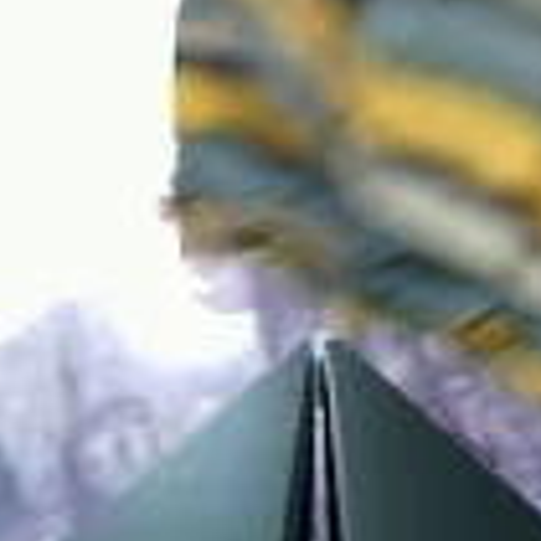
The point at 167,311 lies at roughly 24 in from the camera.
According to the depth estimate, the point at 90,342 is 24 in from the camera.
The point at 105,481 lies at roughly 23 in from the camera.
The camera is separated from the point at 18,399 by 24 in.
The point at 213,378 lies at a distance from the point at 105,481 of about 3 in.
